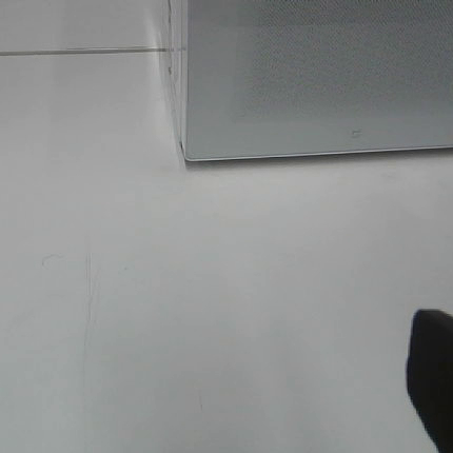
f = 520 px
Input: I'd like the distance from the camera to the microwave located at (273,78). I need it in cm. Number only.
Output: 47.5
Input: From the jaws, how far left or right is the microwave, in cm? Number only. Use signs: + is right.
Output: 7.2
